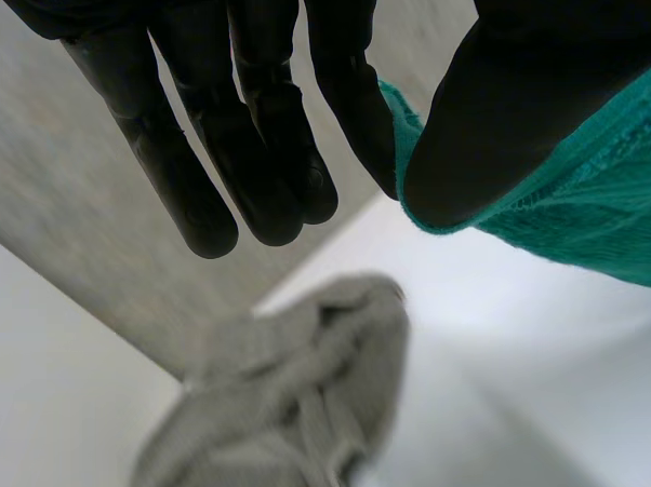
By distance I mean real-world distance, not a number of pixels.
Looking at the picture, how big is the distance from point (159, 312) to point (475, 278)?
49.6 centimetres

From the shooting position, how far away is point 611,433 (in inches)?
8.84

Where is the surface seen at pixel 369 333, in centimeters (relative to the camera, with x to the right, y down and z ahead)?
(3.9, 8.1, 38.0)

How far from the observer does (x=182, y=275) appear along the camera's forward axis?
0.663m

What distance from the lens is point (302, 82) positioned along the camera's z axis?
63.4 centimetres

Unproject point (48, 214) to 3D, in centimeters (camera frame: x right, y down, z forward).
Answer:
(-39.2, -4.1, 59.5)

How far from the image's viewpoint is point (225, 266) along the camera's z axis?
67.6cm

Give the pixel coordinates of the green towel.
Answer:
(594,203)

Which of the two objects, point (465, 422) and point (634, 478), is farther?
point (465, 422)

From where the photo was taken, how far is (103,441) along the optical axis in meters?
0.489

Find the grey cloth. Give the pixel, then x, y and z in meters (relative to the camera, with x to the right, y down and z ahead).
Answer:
[292,409], at (-0.029, 0.148, 0.374)

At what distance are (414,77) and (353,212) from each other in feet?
0.769

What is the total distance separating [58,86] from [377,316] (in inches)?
20.31

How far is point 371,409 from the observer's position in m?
0.332

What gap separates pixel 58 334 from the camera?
54.9cm

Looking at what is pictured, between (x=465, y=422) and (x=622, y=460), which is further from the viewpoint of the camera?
(x=465, y=422)

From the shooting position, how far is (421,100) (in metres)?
0.686

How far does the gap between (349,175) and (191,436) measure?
0.446 metres

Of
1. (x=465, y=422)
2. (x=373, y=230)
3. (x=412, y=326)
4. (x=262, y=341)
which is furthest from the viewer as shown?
(x=373, y=230)
